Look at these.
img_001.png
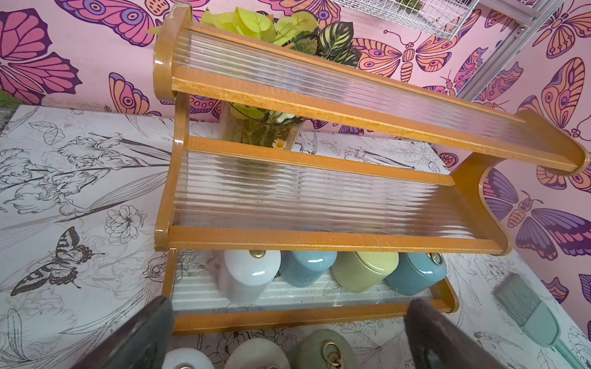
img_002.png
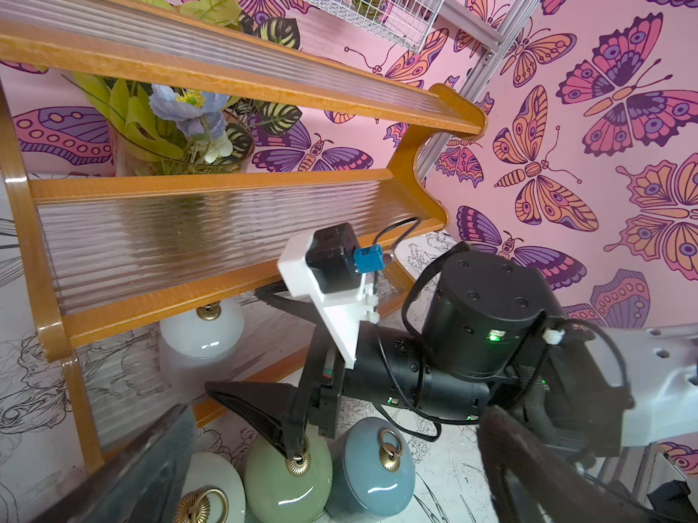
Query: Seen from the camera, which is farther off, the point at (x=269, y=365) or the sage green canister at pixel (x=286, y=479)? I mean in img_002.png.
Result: The point at (x=269, y=365)
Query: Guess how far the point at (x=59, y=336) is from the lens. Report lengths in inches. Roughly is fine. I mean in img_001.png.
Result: 11 inches
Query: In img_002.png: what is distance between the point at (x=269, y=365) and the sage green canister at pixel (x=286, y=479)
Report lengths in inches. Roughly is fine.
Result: 6 inches
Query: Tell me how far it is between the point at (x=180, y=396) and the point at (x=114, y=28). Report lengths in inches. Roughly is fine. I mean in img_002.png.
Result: 12 inches
